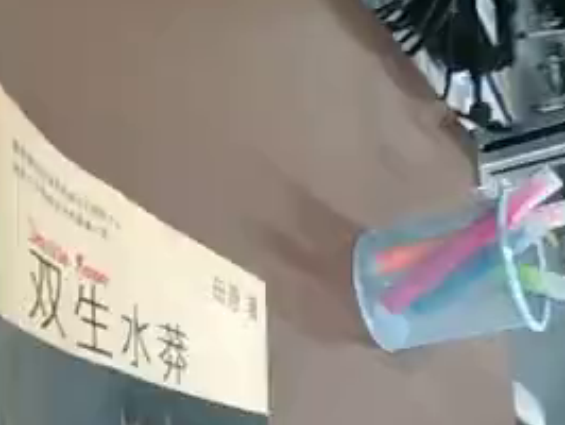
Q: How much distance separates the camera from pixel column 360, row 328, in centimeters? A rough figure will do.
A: 52 cm
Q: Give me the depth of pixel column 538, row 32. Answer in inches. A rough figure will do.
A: 225 in
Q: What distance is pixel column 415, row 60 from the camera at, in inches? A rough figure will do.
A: 29 in
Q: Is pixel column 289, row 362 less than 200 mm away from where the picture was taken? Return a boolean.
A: false
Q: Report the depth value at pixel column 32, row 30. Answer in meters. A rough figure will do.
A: 0.32 m
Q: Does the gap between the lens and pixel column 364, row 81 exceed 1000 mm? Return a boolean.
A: false
